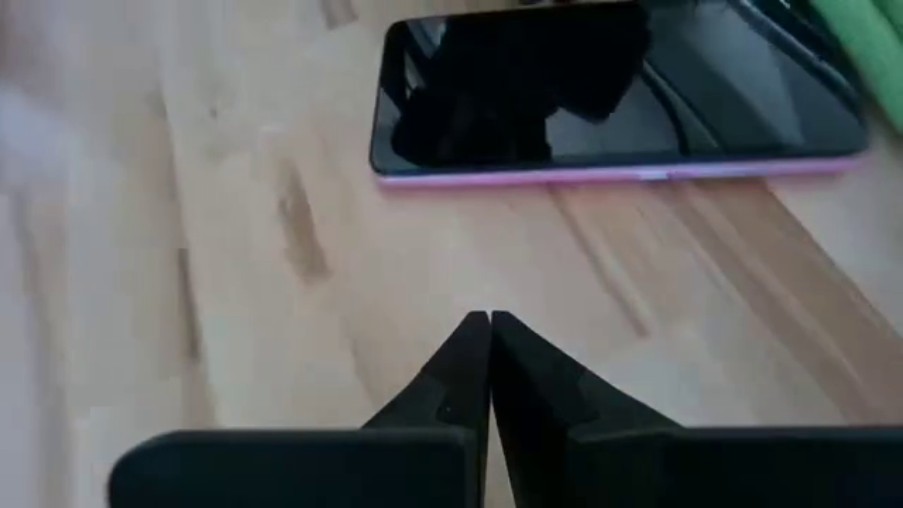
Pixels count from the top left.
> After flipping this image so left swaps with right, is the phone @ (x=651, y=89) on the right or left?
left
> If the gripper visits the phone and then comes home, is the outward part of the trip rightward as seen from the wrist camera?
yes
